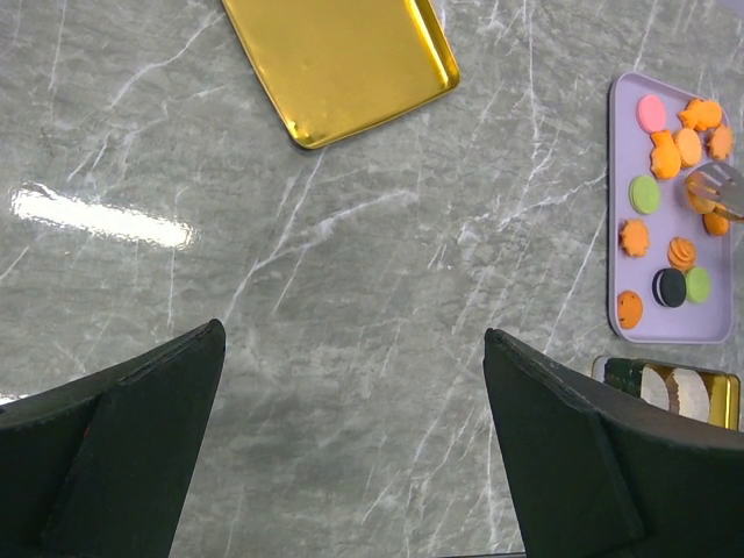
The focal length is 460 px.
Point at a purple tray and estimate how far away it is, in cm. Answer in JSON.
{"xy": [624, 152], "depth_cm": 51.4}
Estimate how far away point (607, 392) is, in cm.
9.3
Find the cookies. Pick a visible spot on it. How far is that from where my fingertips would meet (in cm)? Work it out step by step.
Where the fingertips would meet: pixel (352, 336), depth ~ 14.9 cm
Cookies: pixel (665, 155), depth ~ 52.5 cm
Forward = object depth - fingertip depth = 52.5 - 14.9 = 37.6 cm
Right of the fingertips ~ 35.0 cm
Down from the fingertips ~ -16.6 cm
Straight-line distance = sqrt(forward**2 + right**2 + down**2) = sqrt(37.6**2 + 35.0**2 + (-16.6)**2) = 54.0 cm
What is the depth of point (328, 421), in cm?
36.0
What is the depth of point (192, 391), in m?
0.124
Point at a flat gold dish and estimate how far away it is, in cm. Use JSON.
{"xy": [338, 59], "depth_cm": 37.4}
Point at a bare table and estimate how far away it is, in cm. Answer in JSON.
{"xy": [350, 233], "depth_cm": 37.5}
